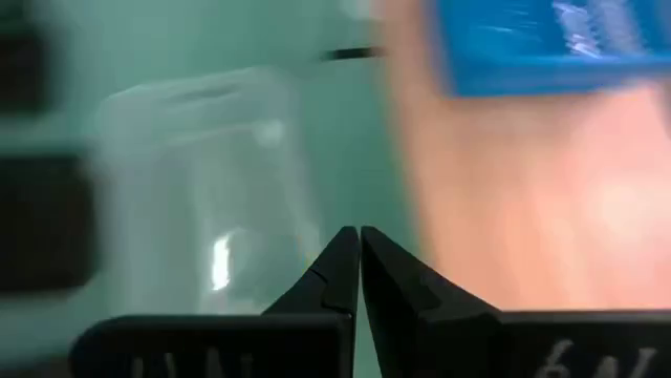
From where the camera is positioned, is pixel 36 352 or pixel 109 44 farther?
pixel 109 44

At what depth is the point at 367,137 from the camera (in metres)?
0.366

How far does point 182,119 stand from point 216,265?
5.82 inches

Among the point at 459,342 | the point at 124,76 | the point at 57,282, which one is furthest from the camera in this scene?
the point at 124,76

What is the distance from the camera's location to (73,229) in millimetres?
300

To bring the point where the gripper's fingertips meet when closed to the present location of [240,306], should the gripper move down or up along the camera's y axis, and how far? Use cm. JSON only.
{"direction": "down", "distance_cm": 8.6}

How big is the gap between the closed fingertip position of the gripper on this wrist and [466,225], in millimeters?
156

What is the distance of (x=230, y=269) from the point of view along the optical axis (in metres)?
0.314

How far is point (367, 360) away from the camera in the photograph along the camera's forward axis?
1.024 feet

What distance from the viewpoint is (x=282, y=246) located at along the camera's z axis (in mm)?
326

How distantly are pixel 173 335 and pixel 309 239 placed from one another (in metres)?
0.299

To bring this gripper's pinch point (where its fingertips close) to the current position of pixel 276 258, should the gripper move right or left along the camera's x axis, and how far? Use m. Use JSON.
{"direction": "left", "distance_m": 0.064}

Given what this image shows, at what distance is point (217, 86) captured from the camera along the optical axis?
35.3 cm

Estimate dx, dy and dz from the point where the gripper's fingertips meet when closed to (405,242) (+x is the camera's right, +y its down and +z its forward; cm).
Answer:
(6.2, 3.4, 23.6)

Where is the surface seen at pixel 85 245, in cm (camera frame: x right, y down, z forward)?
(-21.8, 4.9, 29.9)

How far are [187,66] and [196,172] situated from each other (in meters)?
0.115

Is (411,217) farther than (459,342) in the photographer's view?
Yes

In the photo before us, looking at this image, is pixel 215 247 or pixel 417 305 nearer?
pixel 417 305

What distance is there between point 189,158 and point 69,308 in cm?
16.1

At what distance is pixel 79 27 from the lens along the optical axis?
34.5 cm

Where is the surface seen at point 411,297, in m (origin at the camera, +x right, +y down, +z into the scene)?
(0.015, 0.021, 0.065)

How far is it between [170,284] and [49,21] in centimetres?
29.2

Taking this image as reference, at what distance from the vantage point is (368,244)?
0.092m

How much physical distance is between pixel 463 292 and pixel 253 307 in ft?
0.903

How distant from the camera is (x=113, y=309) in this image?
0.292 meters

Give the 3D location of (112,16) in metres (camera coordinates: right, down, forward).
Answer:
(-0.230, -0.181, 0.353)

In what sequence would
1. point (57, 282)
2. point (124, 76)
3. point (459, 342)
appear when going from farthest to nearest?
point (124, 76), point (57, 282), point (459, 342)
